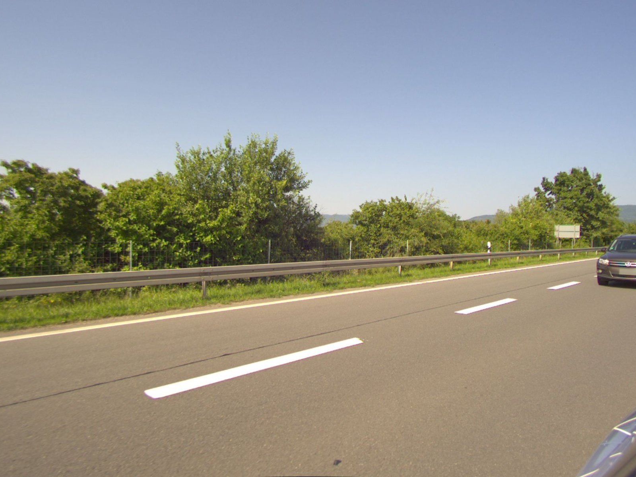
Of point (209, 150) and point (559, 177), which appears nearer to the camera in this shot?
point (209, 150)

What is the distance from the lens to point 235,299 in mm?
9416

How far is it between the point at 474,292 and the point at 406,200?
1226 cm

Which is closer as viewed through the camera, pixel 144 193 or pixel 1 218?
pixel 1 218

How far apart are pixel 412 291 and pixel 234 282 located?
5158mm

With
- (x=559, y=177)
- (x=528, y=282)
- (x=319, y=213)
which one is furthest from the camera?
(x=559, y=177)

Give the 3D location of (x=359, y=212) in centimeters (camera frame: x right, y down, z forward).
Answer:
(218, -136, 2120)

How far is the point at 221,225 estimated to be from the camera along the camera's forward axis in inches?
447

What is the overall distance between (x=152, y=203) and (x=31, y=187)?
2.80m

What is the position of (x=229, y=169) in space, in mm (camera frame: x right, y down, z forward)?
(-2846, -2138, 12647)

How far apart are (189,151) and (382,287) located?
724 centimetres

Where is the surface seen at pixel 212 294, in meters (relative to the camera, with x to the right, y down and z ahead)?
(-2.57, 1.30, 9.53)

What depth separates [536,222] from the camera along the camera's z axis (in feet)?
104

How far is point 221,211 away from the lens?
1080 cm

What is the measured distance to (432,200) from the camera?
20149 millimetres

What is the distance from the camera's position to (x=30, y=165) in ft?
32.2

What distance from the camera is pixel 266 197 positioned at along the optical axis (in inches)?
483

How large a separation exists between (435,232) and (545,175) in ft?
111

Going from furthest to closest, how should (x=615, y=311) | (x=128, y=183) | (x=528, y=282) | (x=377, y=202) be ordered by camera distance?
(x=377, y=202) → (x=528, y=282) → (x=128, y=183) → (x=615, y=311)

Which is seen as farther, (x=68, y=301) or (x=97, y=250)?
(x=97, y=250)

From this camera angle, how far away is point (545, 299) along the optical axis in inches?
382

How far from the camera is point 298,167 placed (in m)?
14.4

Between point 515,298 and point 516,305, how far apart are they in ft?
3.61
